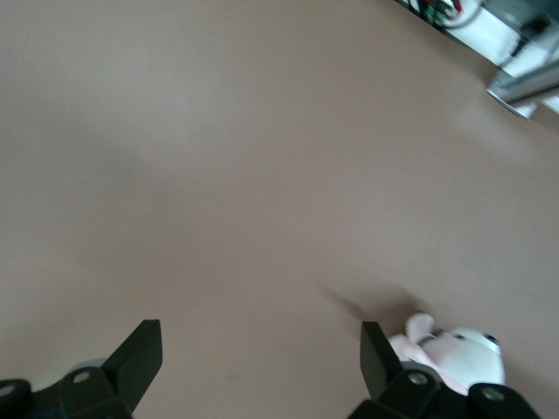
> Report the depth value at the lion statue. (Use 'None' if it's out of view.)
None
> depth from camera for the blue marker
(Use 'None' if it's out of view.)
None
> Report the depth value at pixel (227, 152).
0.560 metres.
